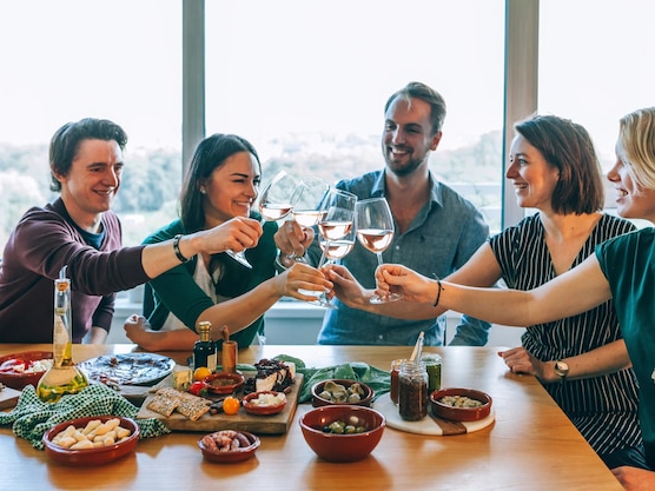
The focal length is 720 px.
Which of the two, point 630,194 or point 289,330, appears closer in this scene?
point 630,194

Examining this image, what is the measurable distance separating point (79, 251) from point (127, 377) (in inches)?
19.7

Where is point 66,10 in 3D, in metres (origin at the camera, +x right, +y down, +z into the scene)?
(-1.25, -1.13, 3.43)

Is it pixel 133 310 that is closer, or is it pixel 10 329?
pixel 10 329

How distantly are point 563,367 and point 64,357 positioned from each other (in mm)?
1263

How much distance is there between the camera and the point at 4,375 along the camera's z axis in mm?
1713

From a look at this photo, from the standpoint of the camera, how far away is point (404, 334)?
8.96ft

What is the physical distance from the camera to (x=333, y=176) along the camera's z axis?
11.6 feet

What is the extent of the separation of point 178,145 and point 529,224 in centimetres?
186

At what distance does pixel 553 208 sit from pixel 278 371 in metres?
1.05

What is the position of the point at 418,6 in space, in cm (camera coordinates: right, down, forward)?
(44, -114, 344)

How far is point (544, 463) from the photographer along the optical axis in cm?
134

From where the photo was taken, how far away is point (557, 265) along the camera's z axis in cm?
217

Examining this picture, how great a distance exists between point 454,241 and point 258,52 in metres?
1.38

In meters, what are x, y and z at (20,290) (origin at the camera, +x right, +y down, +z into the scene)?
(-1.00, 0.15, 2.33)

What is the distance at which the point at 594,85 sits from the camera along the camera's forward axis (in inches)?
138

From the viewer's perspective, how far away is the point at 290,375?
1681 mm

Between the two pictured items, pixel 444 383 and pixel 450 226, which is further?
pixel 450 226

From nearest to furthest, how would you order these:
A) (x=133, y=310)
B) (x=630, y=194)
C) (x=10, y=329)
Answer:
(x=630, y=194) < (x=10, y=329) < (x=133, y=310)

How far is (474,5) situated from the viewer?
3.45m

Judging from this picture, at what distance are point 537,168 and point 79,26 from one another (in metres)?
2.36

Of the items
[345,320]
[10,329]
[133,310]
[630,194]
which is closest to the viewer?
[630,194]

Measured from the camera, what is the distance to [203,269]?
235 centimetres
